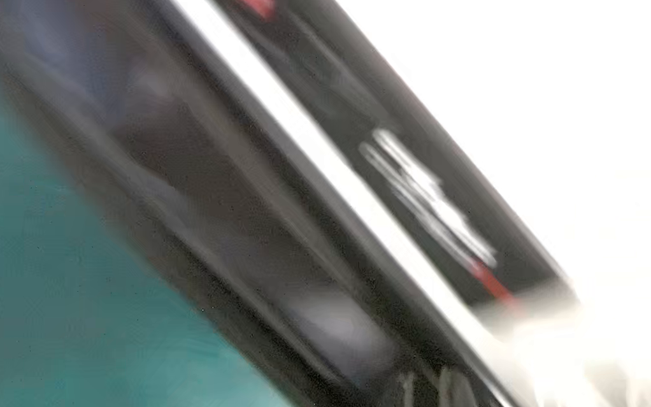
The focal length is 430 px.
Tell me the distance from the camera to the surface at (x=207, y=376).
8.1 inches
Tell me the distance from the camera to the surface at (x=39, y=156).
8.2 inches
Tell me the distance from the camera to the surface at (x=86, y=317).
7.8 inches
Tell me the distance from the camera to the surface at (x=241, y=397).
8.1 inches
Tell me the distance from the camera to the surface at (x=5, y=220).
7.9 inches
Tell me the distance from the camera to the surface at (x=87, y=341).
7.8 inches
